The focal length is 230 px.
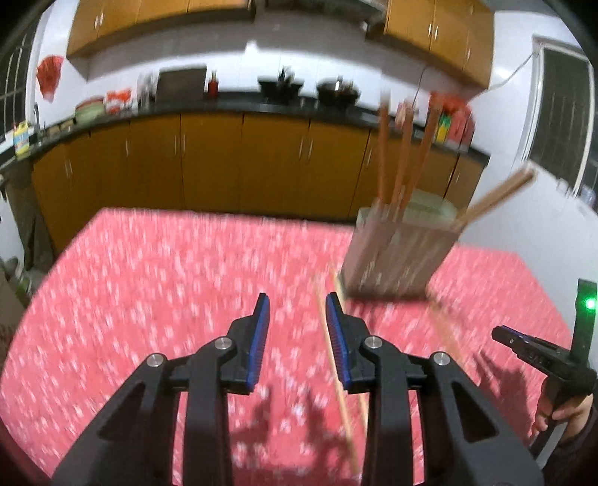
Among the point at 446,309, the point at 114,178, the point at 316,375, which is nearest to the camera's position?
the point at 316,375

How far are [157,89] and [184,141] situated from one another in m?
0.77

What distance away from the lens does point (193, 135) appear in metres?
1.15

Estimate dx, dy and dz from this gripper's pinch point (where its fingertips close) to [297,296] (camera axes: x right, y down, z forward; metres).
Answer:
(-0.001, 0.036, 0.173)

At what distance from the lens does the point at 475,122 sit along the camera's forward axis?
1.42m

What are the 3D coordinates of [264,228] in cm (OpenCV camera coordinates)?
(-6.2, -2.8, 41.4)

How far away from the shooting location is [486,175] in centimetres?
141.0

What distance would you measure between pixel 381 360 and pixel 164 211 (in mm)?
1696

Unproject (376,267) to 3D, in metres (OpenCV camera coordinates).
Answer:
(0.097, 0.029, 0.271)

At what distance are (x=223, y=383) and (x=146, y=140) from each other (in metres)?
1.55

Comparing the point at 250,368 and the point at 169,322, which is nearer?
the point at 250,368

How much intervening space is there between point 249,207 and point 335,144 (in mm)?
694

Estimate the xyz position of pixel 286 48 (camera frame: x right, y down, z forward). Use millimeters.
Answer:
(-89, -1505, 1286)

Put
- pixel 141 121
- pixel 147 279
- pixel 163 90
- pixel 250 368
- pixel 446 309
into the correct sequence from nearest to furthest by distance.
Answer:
pixel 250 368
pixel 147 279
pixel 446 309
pixel 141 121
pixel 163 90

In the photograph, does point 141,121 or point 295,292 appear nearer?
point 295,292

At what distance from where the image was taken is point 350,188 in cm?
149.3

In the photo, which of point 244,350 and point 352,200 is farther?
point 352,200

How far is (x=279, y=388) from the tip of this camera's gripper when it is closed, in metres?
0.13

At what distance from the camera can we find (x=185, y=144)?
1171 mm

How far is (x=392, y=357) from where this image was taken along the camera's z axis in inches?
2.74

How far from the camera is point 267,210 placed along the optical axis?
1539 millimetres

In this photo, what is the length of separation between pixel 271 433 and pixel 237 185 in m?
1.40

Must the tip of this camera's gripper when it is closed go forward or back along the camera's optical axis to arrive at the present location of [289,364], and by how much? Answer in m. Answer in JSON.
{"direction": "forward", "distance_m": 0.093}

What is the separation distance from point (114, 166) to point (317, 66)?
167.4 centimetres

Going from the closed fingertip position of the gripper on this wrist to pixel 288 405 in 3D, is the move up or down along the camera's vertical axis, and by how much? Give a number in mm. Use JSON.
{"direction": "down", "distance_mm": 124}

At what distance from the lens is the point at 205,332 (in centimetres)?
23.5

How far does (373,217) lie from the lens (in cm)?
22.9
